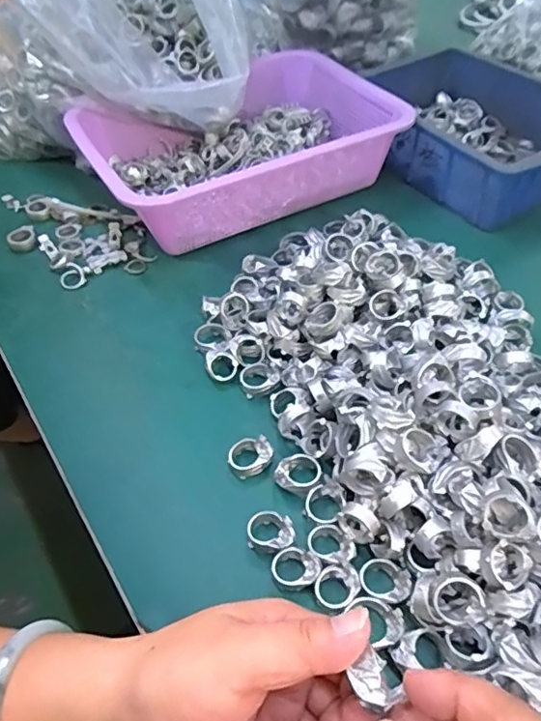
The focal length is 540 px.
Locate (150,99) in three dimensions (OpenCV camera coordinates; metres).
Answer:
(-0.108, -0.235, 0.495)

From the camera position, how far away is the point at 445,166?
536mm

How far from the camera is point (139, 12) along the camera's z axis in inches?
23.10

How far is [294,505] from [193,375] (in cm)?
13.3

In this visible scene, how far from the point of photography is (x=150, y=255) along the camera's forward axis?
52.0 cm

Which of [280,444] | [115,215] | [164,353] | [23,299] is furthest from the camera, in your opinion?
[115,215]

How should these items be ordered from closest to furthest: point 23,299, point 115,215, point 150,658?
point 150,658
point 23,299
point 115,215

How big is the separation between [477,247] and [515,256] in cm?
3.4

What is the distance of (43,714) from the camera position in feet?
0.702

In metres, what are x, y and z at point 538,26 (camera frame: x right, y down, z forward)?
(0.310, -0.386, 0.633)

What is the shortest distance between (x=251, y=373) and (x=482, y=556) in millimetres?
204

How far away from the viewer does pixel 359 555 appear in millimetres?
317

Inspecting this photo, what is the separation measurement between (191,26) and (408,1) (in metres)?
0.262

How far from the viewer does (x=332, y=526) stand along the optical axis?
328 mm

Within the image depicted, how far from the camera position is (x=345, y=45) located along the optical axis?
2.160 ft

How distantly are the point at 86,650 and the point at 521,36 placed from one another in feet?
2.366

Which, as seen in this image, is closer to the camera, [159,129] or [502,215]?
[502,215]

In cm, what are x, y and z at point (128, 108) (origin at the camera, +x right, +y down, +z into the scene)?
(-14.4, -25.6, 56.0)

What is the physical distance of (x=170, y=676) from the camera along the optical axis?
0.199 metres

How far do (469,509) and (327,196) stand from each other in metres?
0.366

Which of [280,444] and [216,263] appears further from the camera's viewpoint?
[216,263]

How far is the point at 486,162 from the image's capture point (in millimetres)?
493

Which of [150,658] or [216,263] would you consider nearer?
[150,658]
